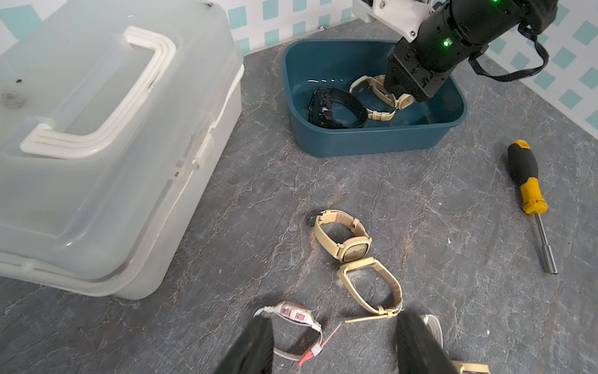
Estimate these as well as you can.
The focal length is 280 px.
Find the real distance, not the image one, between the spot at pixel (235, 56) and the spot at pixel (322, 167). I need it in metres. Just about 0.16 metres.
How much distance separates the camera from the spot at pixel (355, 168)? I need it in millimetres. I'd estimate 373 millimetres.
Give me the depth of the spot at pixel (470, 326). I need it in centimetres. 28 centimetres.
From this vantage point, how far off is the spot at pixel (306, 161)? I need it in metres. The depth is 0.37 metres.
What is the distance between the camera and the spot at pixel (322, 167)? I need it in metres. Approximately 0.37 metres.
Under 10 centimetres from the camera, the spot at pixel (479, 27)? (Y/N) N
